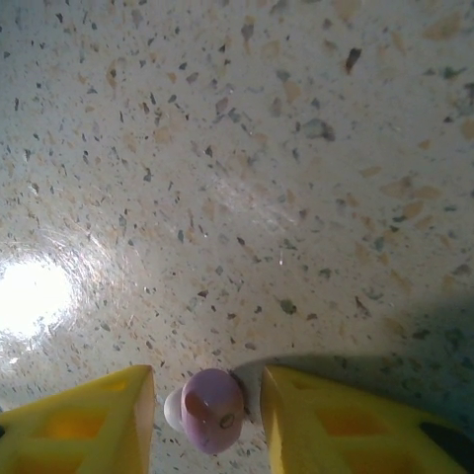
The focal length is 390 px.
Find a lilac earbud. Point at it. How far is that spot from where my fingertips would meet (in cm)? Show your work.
Where the fingertips would meet: pixel (208, 384), depth ≈ 9.3 cm
Lilac earbud: pixel (204, 409), depth ≈ 9.2 cm
Forward = object depth - fingertip depth = 9.2 - 9.3 = -0.1 cm
Right of the fingertips ≈ -0.1 cm
Down from the fingertips ≈ 0.5 cm
Straight-line distance = √(forward² + right² + down²) = √((-0.1)² + (-0.1)² + 0.5²) = 0.5 cm
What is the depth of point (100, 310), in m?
0.13
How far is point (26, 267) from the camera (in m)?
0.15
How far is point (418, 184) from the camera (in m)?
0.06
